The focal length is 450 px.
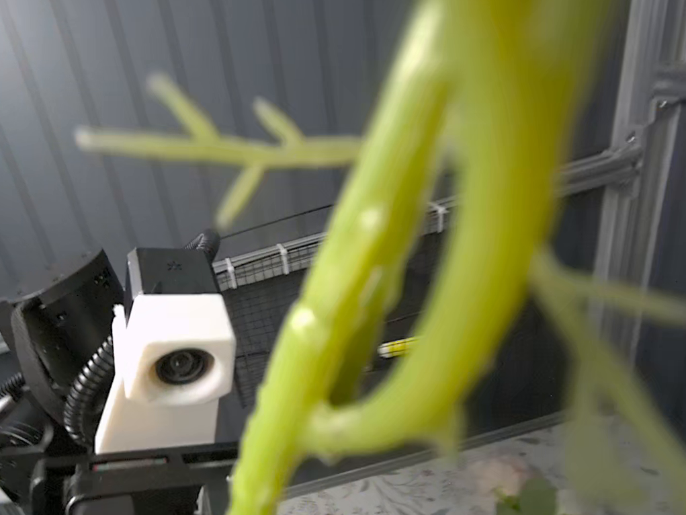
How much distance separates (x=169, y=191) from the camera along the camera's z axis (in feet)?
1.823

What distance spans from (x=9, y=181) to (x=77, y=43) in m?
0.175

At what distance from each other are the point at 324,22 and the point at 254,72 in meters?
0.094

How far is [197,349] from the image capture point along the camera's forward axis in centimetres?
13.5

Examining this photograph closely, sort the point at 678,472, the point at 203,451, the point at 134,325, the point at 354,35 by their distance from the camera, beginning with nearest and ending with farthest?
the point at 134,325, the point at 203,451, the point at 354,35, the point at 678,472

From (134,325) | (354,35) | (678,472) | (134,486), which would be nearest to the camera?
(134,325)

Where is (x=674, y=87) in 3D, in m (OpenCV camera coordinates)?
(0.369, -0.182, 0.694)

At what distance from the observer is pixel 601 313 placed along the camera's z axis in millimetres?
850

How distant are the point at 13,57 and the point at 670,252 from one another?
2.881 feet

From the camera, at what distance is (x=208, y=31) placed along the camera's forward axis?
0.519 metres

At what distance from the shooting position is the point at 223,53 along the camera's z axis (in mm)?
532

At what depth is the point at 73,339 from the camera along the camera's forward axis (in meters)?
0.199

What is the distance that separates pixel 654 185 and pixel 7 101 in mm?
835

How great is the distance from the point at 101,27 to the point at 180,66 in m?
0.094

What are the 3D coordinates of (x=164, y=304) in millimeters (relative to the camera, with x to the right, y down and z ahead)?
(-54, 13, 129)

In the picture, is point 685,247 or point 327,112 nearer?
point 327,112

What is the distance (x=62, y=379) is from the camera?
0.664ft

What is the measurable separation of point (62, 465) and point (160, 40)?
0.474m

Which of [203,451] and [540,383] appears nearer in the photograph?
[203,451]

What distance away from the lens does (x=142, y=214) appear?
551 millimetres

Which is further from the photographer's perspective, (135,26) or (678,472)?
(678,472)

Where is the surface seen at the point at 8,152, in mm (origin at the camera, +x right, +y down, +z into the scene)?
(-396, -123, 468)

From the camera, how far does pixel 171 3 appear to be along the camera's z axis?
49.5cm
